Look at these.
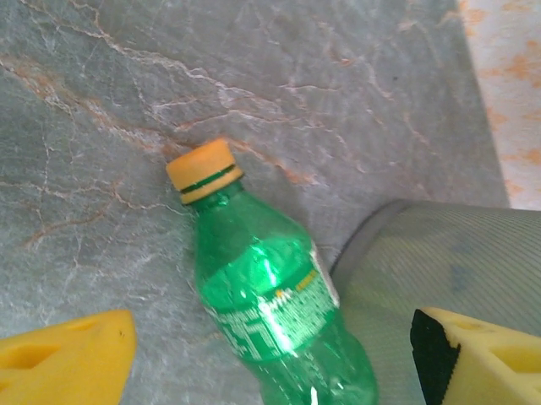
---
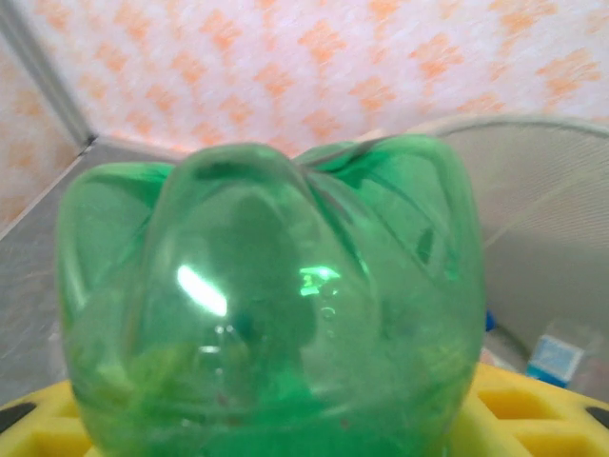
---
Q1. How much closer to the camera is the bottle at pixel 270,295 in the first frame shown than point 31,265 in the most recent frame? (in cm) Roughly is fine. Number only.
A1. 41

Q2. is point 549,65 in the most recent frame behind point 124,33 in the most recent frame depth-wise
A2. no

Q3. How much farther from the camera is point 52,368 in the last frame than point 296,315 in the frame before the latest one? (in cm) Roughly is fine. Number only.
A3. 31

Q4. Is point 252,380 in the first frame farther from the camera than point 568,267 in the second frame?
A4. no

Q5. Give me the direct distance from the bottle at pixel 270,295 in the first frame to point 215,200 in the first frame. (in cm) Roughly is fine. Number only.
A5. 5

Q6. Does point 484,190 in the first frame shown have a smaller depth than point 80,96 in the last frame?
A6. yes

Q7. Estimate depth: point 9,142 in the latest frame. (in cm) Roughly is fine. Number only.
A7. 63

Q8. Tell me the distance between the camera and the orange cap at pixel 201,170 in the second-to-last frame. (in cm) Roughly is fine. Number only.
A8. 14

